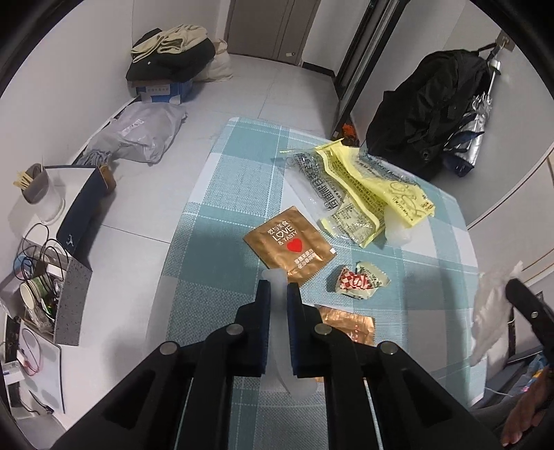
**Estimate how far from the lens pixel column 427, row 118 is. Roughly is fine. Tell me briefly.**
About 0.33 m from the camera.

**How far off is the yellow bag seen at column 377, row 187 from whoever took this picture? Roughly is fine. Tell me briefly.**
About 0.20 m.

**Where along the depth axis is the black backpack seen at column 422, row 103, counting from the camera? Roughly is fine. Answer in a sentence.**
It's about 0.31 m away.

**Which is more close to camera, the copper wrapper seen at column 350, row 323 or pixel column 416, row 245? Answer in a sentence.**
The copper wrapper seen at column 350, row 323 is nearer the lens.

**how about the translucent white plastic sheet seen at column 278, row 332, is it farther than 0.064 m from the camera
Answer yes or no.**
Yes

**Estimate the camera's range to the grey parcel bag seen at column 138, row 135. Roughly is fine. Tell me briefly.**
0.60 m.

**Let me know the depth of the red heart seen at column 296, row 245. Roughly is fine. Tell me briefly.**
Roughly 0.18 m from the viewpoint.

